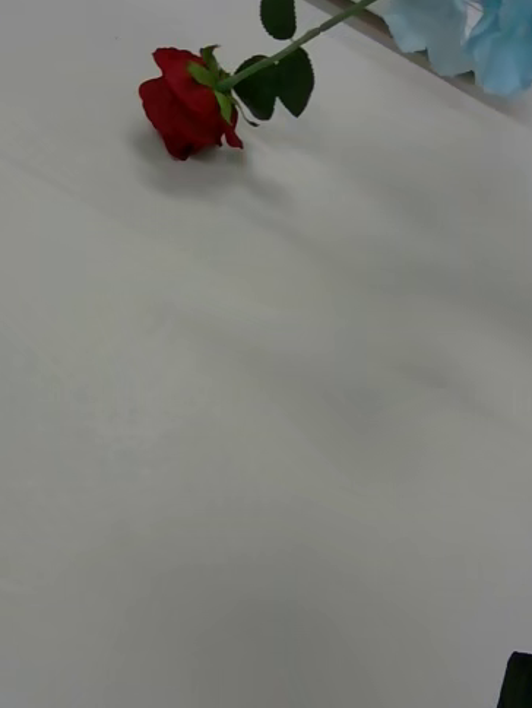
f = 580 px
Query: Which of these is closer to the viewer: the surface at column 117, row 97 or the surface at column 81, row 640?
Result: The surface at column 81, row 640 is closer.
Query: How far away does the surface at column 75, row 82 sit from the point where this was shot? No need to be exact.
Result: 501 millimeters, roughly.
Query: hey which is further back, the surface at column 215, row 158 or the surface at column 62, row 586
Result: The surface at column 215, row 158 lies farther out.
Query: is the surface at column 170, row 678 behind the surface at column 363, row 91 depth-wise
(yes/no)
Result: No.
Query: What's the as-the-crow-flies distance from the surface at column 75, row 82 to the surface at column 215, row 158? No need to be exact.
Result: It comes to 137 millimeters.
